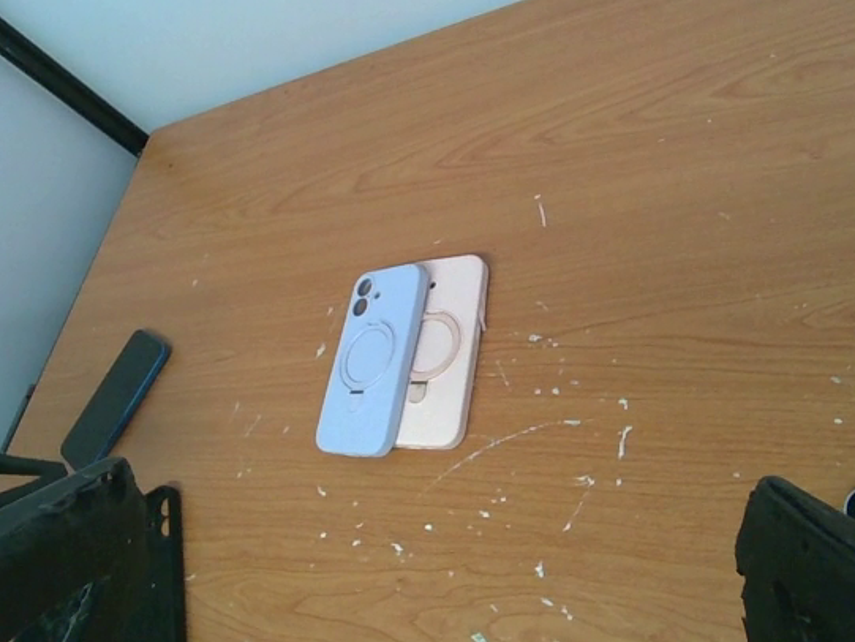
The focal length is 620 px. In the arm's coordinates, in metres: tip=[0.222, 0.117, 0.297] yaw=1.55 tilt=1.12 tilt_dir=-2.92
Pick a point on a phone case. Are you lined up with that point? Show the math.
Phone case: at (433, 418)
Spot straight below the gripper: (707, 625)
Offset right in the picture ≈ -0.150 m
Offset up in the picture ≈ 0.132 m
Picture right, in the arm's axes = (cos(yaw), sin(yaw)) = (cos(1.55), sin(1.55)) = (0.021, 1.000)
Picture up, in the arm's axes = (-sin(yaw), cos(yaw)) = (-1.000, 0.021)
Move = offset right × picture right + offset up × picture up = -0.150 × (0.021, 1.000) + 0.132 × (-1.000, 0.021) = (-0.135, -0.147) m
Goal = tip + move = (0.222, 0.117) + (-0.135, -0.147) = (0.087, -0.030) m
Length of the move = √((-0.135)² + (-0.147)²) = 0.200 m
Lined up (within 0.02 m)? 0.200 ≥ 0.02, so no
